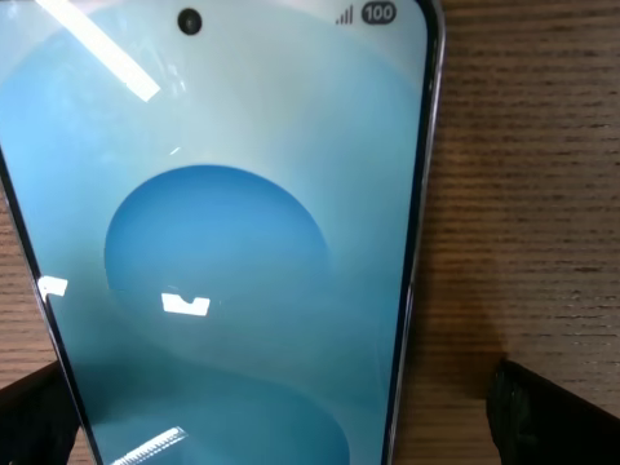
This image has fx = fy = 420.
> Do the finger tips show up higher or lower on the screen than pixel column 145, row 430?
Higher.
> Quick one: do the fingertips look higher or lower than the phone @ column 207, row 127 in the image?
Lower.
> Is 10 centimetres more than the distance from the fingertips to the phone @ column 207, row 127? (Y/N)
Y.
